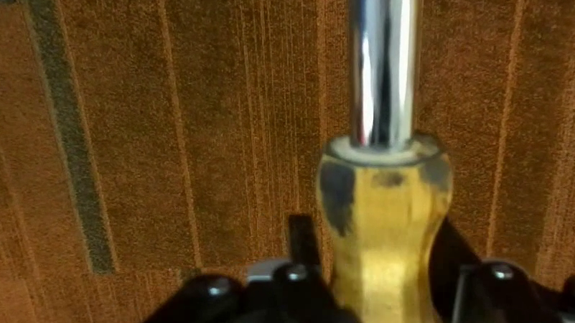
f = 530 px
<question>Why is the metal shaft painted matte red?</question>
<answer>It isn't red or matte; the shaft is shiny and silver.</answer>
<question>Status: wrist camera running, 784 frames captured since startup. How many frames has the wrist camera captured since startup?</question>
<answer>784 frames</answer>
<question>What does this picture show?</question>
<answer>It shows a yellowish-handled object with a shiny metal shaft, close to a black gripper and in front of a brown striped surface.</answer>
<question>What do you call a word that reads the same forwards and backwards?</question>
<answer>It's called a palindrome.</answer>
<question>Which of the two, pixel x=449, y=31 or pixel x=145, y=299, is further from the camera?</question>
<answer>pixel x=145, y=299</answer>
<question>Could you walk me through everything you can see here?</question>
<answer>A shiny metal shaft comes down from the top of the view into a worn, yellowish handle with dark patches. Black gripper parts with silver screws sit along the bottom edge. Behind them is a brown, striped surface that looks like woven fabric or carpet, with a dark greenish band on the left.</answer>
